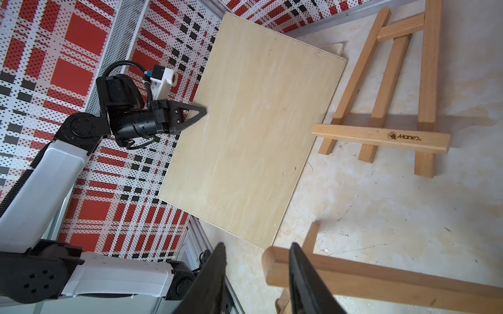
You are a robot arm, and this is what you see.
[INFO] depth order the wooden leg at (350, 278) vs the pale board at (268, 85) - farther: the pale board
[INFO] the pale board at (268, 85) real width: 25.4 cm
